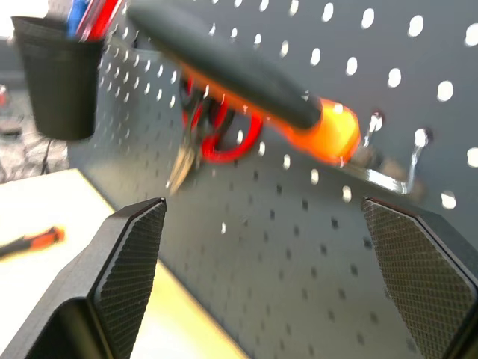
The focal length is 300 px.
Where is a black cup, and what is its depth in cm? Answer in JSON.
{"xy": [70, 108], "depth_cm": 29.8}
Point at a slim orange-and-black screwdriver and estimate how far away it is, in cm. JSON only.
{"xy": [35, 242], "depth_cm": 40.0}
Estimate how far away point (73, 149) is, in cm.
55.5
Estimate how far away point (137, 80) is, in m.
0.318
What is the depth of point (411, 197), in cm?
15.5
